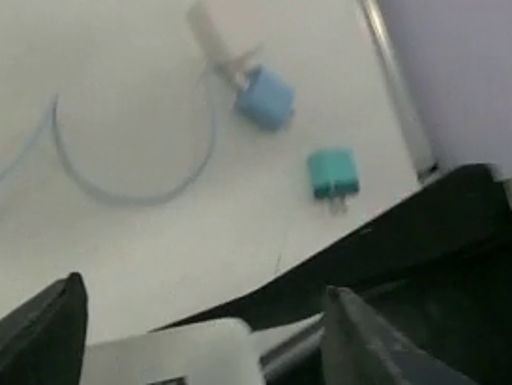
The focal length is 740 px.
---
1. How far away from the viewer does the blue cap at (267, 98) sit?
653mm
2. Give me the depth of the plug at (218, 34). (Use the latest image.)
637mm
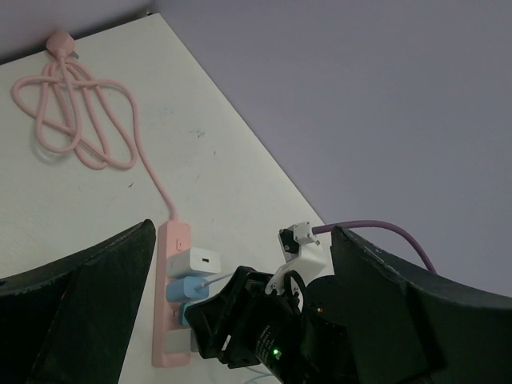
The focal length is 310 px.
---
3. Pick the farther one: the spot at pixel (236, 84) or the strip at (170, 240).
the spot at pixel (236, 84)
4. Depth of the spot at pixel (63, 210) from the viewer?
394mm
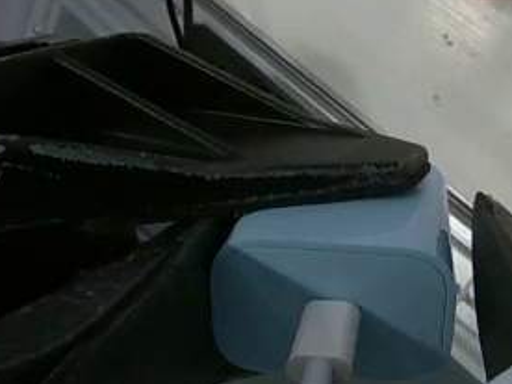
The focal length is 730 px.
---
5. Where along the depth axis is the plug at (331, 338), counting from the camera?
115mm
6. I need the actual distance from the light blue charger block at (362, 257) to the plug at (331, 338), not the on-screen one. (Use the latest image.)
14mm
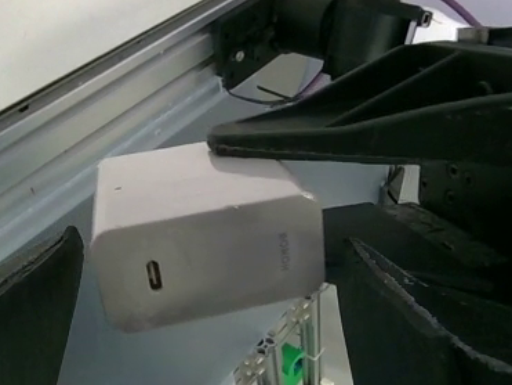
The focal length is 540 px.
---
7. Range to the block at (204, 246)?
127mm
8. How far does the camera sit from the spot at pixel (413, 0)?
756mm
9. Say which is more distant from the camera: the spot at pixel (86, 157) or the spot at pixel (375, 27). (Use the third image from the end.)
the spot at pixel (375, 27)
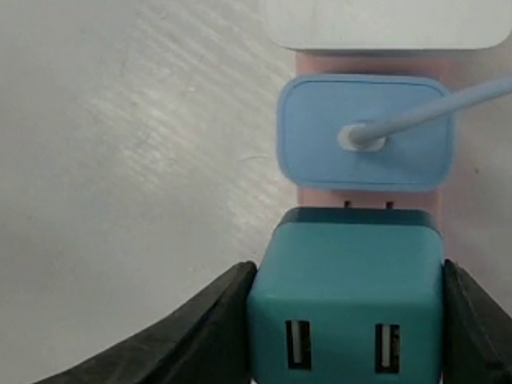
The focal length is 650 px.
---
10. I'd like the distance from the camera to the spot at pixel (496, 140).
211mm
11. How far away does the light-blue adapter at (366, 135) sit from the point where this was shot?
149mm
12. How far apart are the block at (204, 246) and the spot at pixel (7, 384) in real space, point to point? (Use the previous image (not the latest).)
50mm
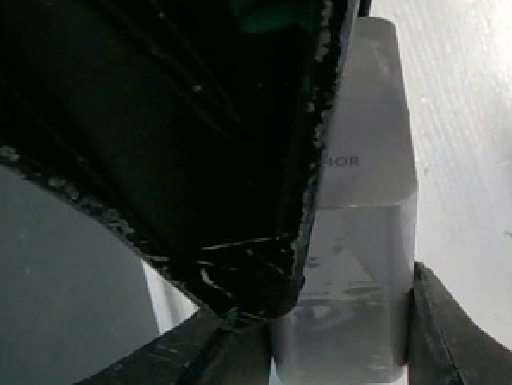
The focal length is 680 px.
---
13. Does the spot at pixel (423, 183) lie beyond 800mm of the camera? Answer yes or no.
no
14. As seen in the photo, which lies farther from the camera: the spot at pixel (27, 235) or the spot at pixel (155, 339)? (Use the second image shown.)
the spot at pixel (155, 339)
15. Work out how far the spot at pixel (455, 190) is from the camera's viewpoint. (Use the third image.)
492mm
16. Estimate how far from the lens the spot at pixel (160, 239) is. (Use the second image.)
474mm
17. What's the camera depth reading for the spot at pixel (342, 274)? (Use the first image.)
215mm
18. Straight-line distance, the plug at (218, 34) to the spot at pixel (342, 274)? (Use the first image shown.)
455mm
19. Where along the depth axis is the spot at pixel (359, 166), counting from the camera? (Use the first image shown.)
757mm
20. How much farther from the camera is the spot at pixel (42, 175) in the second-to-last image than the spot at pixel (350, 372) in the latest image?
110mm
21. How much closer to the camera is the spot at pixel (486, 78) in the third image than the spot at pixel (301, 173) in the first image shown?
241mm
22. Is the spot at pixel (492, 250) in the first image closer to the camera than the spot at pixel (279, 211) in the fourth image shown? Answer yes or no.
no
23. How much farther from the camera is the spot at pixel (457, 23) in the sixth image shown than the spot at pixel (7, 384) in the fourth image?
275mm
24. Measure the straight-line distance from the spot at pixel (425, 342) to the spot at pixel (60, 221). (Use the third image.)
64mm
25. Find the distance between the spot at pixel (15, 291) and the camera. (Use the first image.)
498mm
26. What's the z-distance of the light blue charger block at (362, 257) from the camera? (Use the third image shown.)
119mm
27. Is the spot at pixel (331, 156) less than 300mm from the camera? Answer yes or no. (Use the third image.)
yes
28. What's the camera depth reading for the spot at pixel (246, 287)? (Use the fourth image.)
133mm
